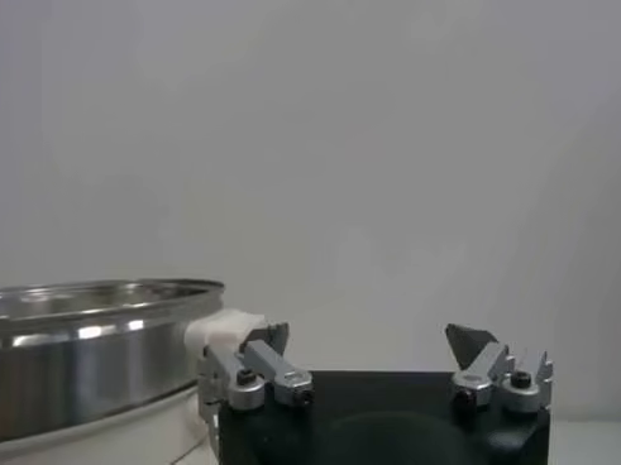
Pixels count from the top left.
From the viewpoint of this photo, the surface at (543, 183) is 55.4cm away.
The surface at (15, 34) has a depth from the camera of 70.8cm.
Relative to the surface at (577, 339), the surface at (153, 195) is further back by 12.6cm.
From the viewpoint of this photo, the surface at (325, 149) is 62.6cm away.
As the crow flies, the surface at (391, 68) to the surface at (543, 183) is 27.2cm.
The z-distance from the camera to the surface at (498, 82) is 56.2cm.
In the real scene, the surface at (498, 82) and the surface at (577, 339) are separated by 38.1cm, point to point.
